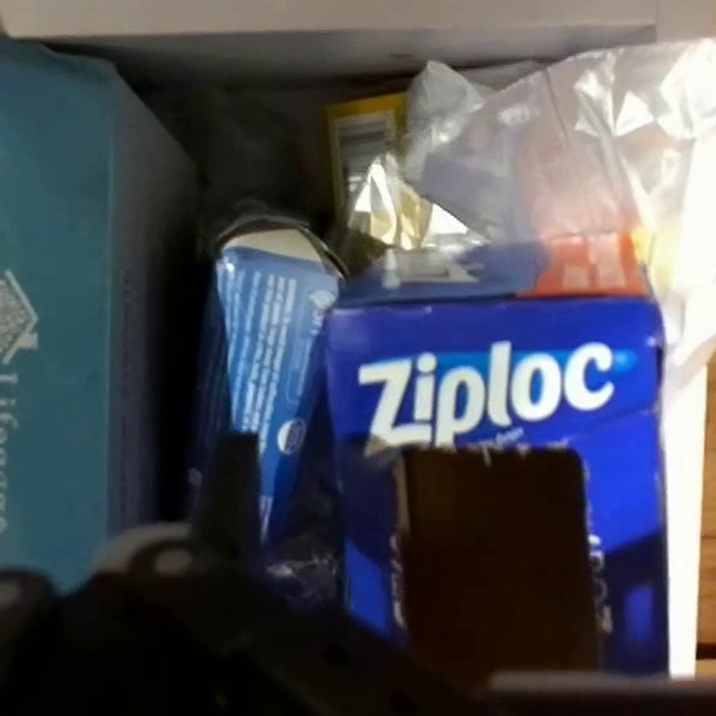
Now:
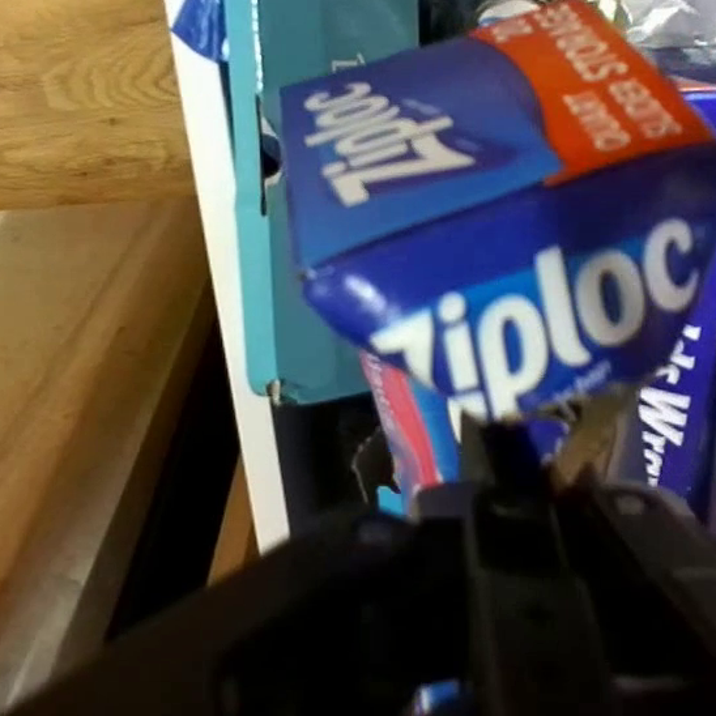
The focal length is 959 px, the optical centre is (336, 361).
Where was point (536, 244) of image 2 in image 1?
moved
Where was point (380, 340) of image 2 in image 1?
moved
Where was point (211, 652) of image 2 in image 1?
on the gripper
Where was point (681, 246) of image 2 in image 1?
moved
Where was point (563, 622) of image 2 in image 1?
on the gripper
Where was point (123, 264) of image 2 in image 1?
out of view
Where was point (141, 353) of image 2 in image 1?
out of view
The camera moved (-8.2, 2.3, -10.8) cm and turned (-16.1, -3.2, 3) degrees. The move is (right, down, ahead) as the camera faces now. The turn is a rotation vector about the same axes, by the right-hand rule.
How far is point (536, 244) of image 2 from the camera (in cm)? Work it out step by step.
Match in image 1: it moved, so can't triangulate
Estimated depth: about 11.8 cm
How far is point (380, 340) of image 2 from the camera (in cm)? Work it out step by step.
Match in image 1: it moved, so can't triangulate
Estimated depth: about 12.1 cm
